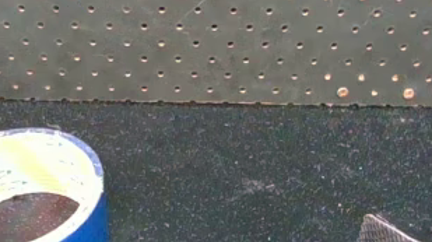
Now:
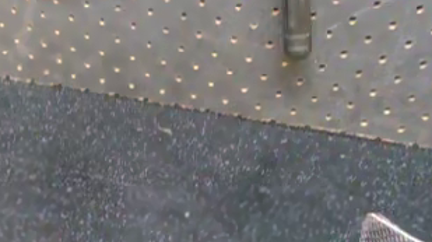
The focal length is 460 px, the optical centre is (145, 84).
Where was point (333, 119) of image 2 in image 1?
[215, 91]
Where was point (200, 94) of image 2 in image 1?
[86, 85]
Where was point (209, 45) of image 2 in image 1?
[86, 35]
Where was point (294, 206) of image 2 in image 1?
[185, 180]
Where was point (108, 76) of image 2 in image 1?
out of view
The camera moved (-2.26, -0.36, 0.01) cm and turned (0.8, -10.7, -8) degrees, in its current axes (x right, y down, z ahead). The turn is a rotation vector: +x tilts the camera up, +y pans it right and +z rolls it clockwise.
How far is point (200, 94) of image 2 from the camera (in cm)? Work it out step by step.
In image 1: (86, 85)
Lens distortion: small
With the camera's turn undone = (86, 85) rotated by (-0.8, 10.7, 8) degrees = (172, 89)
Disparity in x = 172 - 200 = -28 px
Pixels from centre = 172 - 145 = 27 px
Depth = (focal length * move right - pixels from centre * move ahead) / disparity = (460 * (-2.26) - 27 * 0.01) / (-28) = (-1039.6 - 0.27) / (-28) = -1039.87 / (-28) = 37.1 cm
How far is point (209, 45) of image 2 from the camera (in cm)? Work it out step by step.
In image 1: (86, 35)
Lens distortion: small
With the camera's turn undone = (86, 35) rotated by (-0.8, 10.7, 8) degrees = (179, 40)
Disparity in x = 179 - 209 = -30 px
Pixels from centre = 179 - 145 = 34 px
Depth = (focal length * move right - pixels from centre * move ahead) / disparity = (460 * (-2.26) - 34 * 0.01) / (-30) = (-1039.6 - 0.34) / (-30) = -1039.94 / (-30) = 34.7 cm
